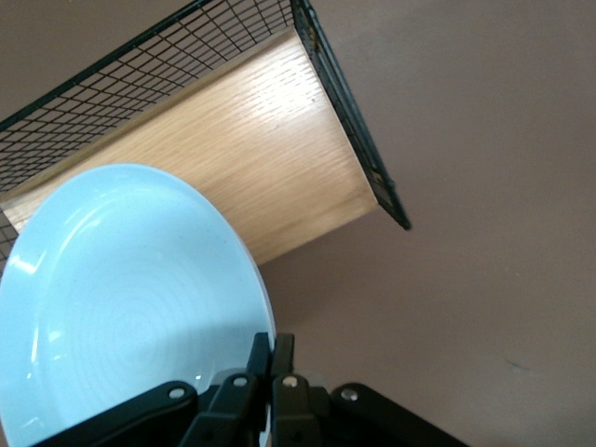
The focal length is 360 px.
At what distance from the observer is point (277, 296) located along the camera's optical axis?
1.597 feet

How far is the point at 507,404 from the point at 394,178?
370 millimetres

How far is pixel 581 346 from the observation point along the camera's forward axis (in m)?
0.484

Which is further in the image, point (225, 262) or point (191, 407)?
point (225, 262)

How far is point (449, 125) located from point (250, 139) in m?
0.262

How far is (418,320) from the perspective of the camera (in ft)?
1.594

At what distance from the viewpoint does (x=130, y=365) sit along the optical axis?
192 millimetres

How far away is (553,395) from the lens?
19.86 inches

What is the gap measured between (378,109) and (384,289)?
0.749 feet

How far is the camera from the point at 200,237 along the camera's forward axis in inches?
6.99

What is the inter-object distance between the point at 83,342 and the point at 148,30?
17.0 cm

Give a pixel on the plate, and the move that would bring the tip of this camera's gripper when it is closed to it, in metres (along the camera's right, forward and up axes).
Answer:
(131, 298), offset (-0.079, 0.026, 0.021)

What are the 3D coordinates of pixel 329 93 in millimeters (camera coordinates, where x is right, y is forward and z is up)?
(22, 272, 99)

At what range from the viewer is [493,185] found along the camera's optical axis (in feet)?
1.436

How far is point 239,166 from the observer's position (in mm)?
287

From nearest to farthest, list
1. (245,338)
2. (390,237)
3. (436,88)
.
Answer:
(245,338)
(436,88)
(390,237)

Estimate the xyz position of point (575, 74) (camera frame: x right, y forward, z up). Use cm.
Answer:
(31.1, 40.4, 17.0)

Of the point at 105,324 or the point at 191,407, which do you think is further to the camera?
the point at 105,324
